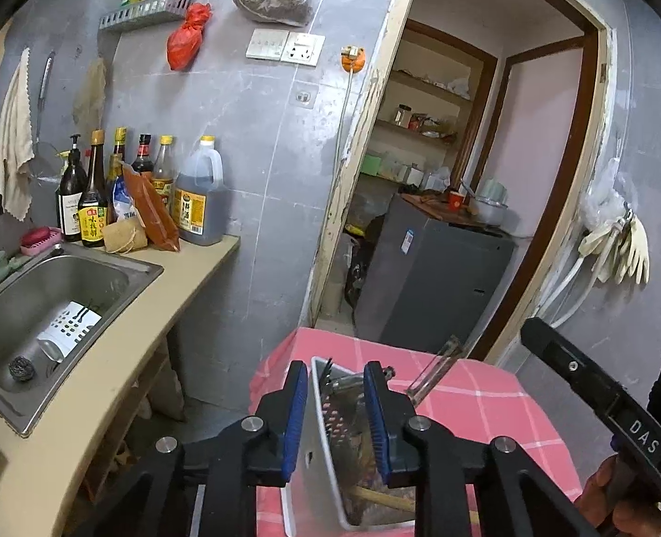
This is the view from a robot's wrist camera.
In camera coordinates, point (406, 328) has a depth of 127.0 centimeters.
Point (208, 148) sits 56.5 centimeters from the camera.
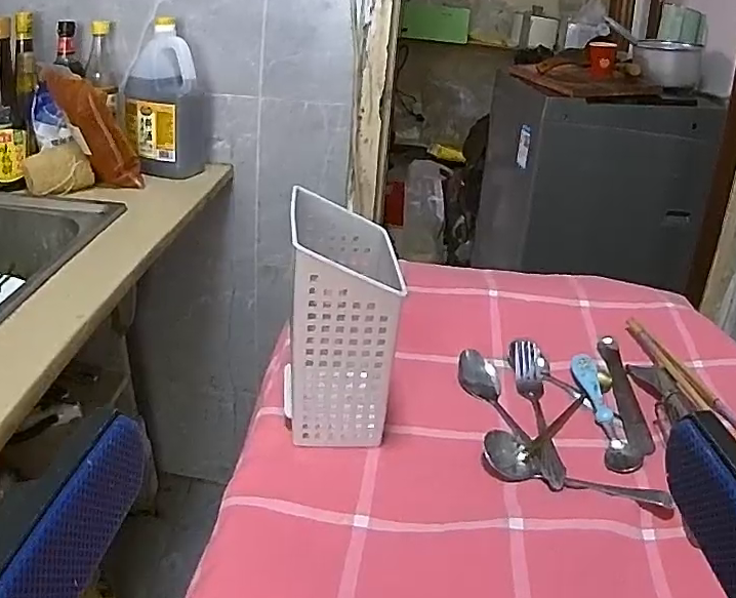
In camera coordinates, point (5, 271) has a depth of 85.0 centimeters.
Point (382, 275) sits 48.6 centimeters from the camera.
